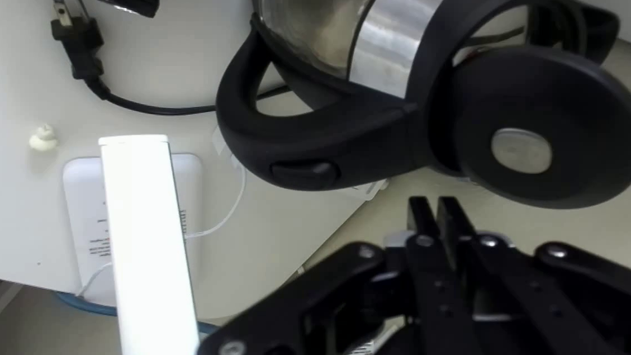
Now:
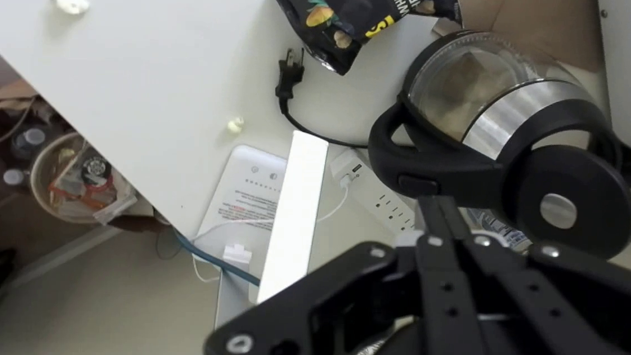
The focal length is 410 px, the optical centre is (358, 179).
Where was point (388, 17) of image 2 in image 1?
out of view
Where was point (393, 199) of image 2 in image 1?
hidden
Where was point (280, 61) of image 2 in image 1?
[53, 23]
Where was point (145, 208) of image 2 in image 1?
hidden
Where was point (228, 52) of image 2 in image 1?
out of view
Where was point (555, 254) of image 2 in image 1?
on the gripper
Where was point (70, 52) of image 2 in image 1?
out of view
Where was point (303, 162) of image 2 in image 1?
[126, 187]
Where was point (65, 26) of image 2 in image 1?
out of view
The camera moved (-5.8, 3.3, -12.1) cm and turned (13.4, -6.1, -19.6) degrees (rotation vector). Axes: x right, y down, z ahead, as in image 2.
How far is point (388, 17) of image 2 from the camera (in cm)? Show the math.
Same point in image 1: out of view, so can't triangulate
Depth ≈ 37.4 cm
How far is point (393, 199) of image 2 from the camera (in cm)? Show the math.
Same point in image 1: hidden, so can't triangulate
Depth ≈ 55.3 cm
